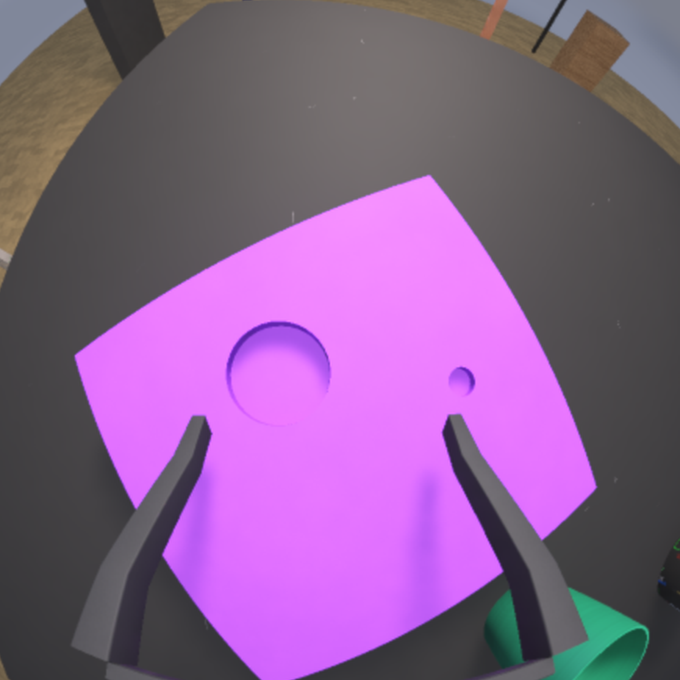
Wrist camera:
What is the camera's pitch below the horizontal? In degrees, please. around 77°
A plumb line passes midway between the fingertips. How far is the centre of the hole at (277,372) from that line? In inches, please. around 1.2 inches
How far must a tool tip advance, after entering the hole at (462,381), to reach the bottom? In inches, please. around 0.2 inches
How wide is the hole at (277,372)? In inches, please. around 1.8 inches
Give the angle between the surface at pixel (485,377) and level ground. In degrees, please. around 0°
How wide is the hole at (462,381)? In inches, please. around 0.5 inches
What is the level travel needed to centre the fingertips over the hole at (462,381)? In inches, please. around 2.6 inches
